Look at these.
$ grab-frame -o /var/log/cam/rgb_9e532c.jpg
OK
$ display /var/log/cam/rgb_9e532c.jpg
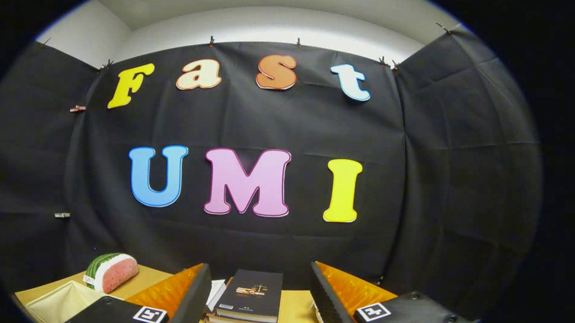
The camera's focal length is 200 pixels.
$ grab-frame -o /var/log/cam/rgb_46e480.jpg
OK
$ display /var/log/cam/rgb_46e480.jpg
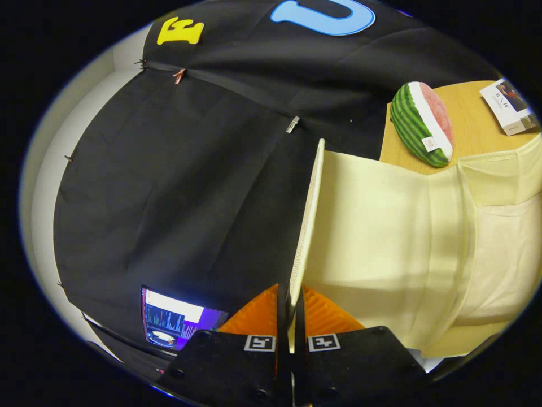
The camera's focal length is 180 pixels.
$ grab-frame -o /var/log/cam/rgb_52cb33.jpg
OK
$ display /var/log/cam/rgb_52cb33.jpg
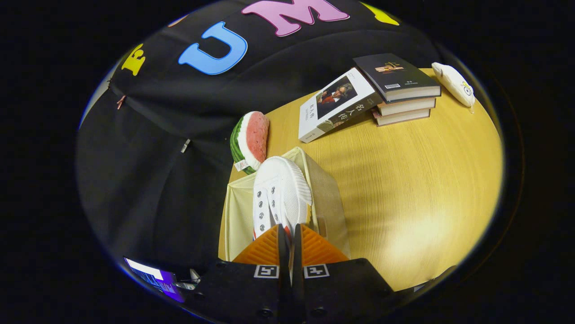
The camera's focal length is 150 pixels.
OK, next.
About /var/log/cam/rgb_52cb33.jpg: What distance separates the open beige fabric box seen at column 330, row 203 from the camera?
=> 227mm
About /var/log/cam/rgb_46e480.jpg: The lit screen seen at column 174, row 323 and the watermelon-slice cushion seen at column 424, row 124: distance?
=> 945mm
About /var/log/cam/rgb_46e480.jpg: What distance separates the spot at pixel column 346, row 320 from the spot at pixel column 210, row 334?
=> 74mm
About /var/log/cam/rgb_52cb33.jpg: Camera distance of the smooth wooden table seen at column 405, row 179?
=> 241mm
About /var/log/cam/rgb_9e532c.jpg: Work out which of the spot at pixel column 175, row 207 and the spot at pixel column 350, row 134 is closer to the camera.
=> The spot at pixel column 175, row 207
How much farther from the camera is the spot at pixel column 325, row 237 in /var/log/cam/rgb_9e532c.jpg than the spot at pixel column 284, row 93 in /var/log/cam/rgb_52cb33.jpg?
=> 177mm
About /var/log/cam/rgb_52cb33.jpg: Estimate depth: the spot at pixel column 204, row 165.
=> 880mm
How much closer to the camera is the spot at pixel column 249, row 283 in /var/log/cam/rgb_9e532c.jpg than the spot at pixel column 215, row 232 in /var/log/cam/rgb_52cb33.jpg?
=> 287mm
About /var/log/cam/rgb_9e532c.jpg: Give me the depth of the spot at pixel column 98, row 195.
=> 675mm
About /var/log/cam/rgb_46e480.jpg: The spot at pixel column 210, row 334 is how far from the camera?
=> 63mm
